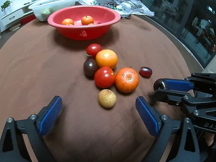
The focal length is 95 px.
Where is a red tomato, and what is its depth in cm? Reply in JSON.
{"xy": [104, 77], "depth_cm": 13.3}
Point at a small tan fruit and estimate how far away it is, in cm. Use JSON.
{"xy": [107, 98], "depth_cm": 11.9}
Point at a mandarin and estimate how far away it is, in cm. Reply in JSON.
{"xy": [126, 80], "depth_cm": 13.2}
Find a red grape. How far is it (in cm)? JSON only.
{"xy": [145, 72], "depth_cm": 16.5}
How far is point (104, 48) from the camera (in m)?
0.212
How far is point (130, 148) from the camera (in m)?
0.093
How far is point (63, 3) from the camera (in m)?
0.259
